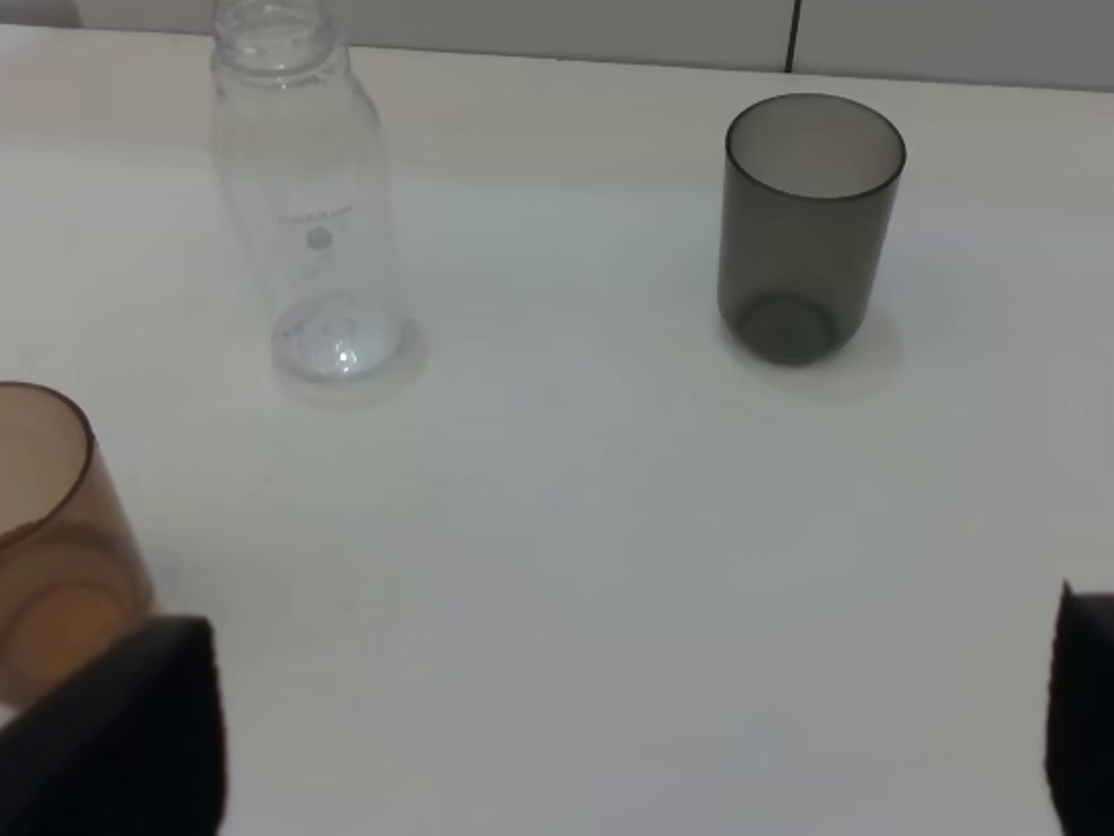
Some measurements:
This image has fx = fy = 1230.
Measured end to end, the grey cup is approximately 4.6 inches.
A gripper closing on the grey cup needs an opening of about 2.6 inches.
Measured from the camera, the grey cup is 18.9 inches away.
The bottle located at (310, 189) and the grey cup located at (809, 225) sit about 7.4 inches from each other.
